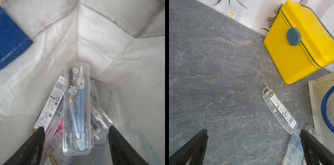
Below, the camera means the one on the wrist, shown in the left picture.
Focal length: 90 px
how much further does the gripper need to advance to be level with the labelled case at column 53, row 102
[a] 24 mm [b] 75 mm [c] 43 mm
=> b
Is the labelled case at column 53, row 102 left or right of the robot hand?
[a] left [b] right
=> a
